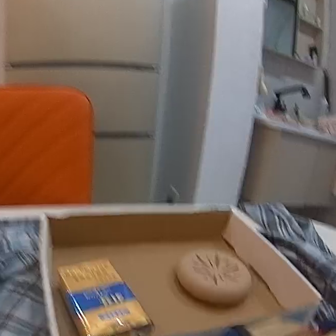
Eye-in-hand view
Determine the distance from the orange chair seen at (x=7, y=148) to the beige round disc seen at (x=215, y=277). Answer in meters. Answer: Roughly 0.393 meters in a straight line.
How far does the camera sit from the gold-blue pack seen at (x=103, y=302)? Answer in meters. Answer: The gold-blue pack seen at (x=103, y=302) sits about 0.228 meters away.
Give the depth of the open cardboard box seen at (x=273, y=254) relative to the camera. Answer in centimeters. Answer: It's about 32.5 centimeters away.
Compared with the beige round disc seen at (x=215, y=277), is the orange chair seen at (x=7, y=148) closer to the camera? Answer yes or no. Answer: no
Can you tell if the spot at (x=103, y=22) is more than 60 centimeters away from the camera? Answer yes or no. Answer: yes
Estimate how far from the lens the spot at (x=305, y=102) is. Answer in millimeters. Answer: 1993 millimeters or so.
